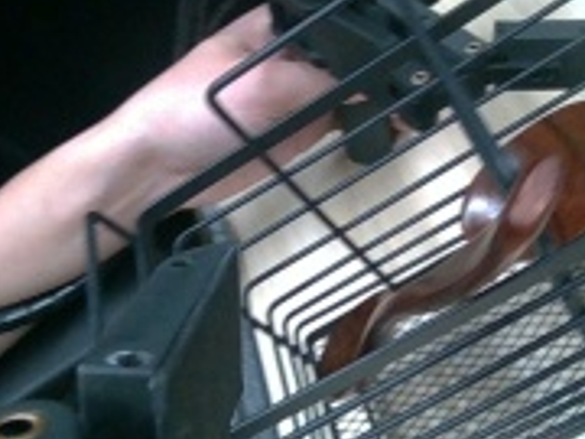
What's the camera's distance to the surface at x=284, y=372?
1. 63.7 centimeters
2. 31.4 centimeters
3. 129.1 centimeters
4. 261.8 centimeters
2.
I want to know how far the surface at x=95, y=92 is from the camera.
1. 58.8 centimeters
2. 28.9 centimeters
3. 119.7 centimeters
3.
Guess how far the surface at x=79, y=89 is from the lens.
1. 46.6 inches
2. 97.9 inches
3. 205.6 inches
1.
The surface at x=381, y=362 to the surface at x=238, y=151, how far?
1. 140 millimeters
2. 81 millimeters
2.
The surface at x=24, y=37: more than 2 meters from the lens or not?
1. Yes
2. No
2.
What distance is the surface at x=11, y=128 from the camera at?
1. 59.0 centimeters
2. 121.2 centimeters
2.
